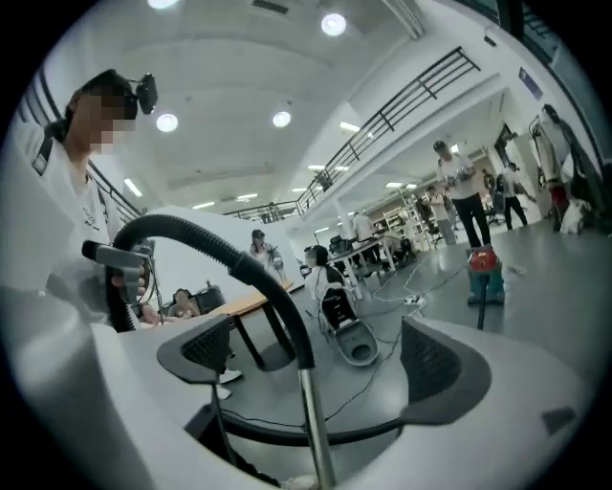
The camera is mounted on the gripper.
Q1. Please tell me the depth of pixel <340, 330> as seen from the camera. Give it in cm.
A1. 123.3 centimeters

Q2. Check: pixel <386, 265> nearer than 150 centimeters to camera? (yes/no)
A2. no

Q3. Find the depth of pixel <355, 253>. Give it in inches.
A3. 91.4 inches

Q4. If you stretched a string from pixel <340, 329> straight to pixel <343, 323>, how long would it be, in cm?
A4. 6.9 centimeters

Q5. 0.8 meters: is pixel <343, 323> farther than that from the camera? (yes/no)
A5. yes

